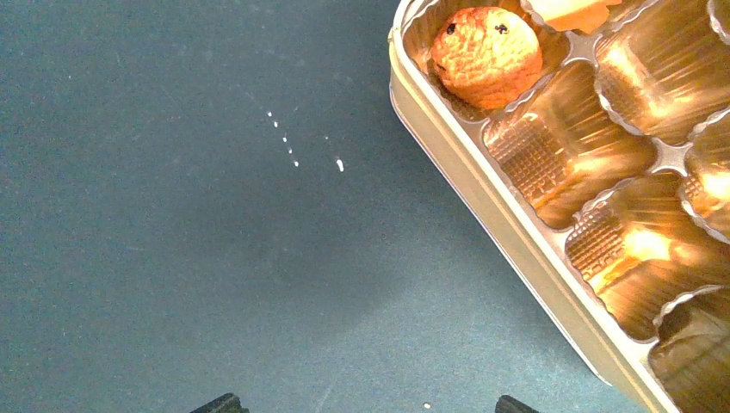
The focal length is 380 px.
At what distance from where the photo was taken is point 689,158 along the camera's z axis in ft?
0.517

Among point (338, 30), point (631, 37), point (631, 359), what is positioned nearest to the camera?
point (631, 359)

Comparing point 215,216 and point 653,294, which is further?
point 215,216

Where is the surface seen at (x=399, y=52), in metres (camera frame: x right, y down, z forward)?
(0.009, -0.048, 0.114)

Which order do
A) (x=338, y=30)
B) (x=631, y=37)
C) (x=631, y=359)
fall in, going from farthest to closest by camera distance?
(x=338, y=30) > (x=631, y=37) > (x=631, y=359)

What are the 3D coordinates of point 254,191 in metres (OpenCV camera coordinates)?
(-0.053, -0.008, 0.174)

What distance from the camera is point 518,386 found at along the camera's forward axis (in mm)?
166

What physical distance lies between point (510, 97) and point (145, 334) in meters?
0.194

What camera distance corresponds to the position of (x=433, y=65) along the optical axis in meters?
0.156

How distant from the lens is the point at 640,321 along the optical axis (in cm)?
12.2

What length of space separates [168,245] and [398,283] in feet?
0.360

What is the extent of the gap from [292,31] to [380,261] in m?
0.115

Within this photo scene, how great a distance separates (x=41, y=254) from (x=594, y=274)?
0.842 feet

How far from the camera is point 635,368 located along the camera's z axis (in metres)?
0.113

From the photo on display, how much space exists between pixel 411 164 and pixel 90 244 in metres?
0.158

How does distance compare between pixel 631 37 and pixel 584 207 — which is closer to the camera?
pixel 584 207

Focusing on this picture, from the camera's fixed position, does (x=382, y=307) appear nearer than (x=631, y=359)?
No

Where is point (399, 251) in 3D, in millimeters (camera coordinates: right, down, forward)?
(14, 19, 170)

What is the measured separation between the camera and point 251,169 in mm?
174

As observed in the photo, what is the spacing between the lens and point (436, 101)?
0.377ft

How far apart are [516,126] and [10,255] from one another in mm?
247

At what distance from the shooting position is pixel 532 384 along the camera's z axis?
16.6 centimetres

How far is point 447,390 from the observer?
6.61 inches
